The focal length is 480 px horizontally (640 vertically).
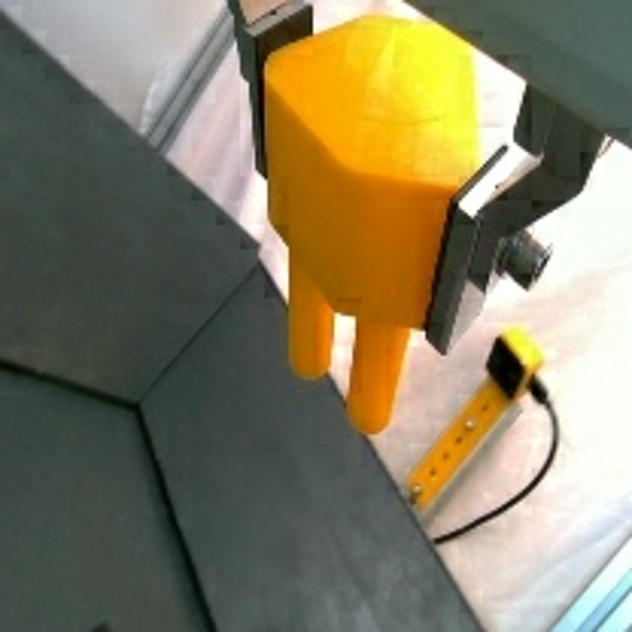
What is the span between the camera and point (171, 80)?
3.238ft

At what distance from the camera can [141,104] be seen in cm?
99.8

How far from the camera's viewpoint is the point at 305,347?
0.638ft

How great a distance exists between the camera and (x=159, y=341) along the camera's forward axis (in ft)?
1.714

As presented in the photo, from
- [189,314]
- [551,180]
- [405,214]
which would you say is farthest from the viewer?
[189,314]

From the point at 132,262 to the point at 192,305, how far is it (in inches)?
3.44

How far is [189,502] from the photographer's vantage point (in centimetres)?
44.5

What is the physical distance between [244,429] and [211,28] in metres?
0.726

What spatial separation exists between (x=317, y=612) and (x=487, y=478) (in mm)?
238

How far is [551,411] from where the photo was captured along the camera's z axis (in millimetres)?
464

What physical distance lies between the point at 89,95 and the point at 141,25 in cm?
56.2

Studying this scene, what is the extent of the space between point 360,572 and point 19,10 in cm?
86.9

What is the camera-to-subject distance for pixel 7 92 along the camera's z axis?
39.8 cm

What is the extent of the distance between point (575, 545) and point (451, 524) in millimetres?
128

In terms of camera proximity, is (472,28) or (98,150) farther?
(98,150)

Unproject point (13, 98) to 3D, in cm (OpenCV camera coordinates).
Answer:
(-25.2, -13.6, 40.1)

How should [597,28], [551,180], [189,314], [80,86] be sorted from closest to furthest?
[597,28] < [551,180] < [80,86] < [189,314]

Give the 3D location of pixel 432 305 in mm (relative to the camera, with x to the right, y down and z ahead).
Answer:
(32, -2, 129)

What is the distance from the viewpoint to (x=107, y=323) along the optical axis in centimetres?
47.1

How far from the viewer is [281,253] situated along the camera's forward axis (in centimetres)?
76.3

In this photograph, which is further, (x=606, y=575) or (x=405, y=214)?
(x=606, y=575)

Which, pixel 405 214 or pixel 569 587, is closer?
pixel 405 214

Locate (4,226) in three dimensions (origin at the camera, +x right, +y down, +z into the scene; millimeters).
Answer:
(-255, -55, 395)
